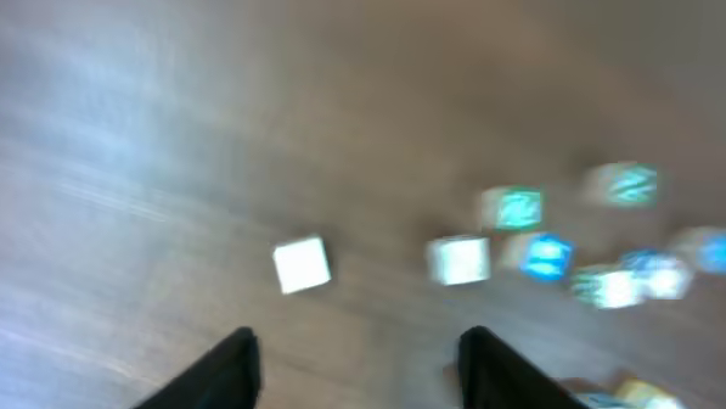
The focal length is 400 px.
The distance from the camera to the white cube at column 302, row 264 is 27.7 cm.
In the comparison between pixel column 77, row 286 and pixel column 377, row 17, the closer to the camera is pixel column 77, row 286.
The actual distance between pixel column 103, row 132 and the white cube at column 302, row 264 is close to 16.7 cm.
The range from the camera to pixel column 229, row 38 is 29.4 cm.
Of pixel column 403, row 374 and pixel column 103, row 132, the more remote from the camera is pixel column 403, row 374.
